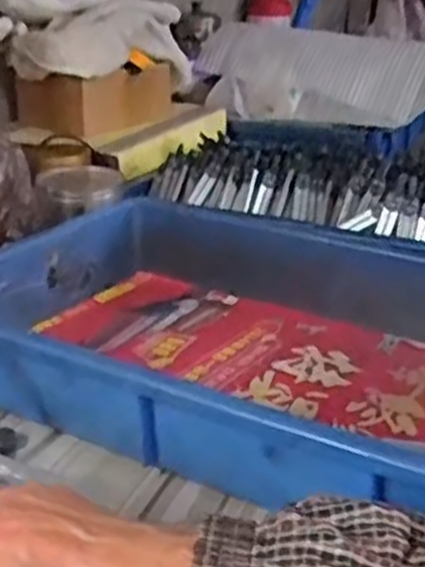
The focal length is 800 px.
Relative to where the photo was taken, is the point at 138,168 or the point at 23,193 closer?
the point at 23,193

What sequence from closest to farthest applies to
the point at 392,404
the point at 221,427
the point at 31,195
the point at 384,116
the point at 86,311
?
the point at 221,427 → the point at 392,404 → the point at 86,311 → the point at 31,195 → the point at 384,116

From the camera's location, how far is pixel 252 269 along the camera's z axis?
764 mm

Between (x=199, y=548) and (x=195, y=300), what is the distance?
442 mm

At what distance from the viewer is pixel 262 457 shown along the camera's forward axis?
0.449 meters

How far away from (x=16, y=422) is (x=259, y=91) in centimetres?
87.3

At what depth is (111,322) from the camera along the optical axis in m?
0.713

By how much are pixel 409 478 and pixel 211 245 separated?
1.403ft

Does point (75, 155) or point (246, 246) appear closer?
point (246, 246)

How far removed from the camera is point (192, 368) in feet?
2.042

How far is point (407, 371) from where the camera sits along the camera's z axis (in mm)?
623

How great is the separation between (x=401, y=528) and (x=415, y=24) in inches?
67.38

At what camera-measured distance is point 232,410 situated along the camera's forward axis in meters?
0.432

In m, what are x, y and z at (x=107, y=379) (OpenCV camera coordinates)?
(-0.064, 0.058, 0.480)

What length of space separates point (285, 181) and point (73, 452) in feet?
1.294

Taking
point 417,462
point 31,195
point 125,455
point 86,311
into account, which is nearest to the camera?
point 417,462

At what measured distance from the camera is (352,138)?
1.096 meters

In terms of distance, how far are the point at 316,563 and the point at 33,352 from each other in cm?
26.1

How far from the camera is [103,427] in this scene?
1.686 feet

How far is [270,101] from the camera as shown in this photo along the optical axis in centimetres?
130.5

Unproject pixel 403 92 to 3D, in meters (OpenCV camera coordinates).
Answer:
(0.274, -0.272, 1.168)

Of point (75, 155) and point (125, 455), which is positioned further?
point (75, 155)

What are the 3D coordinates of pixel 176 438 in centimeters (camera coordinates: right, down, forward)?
(-2.2, 9.5, 48.1)
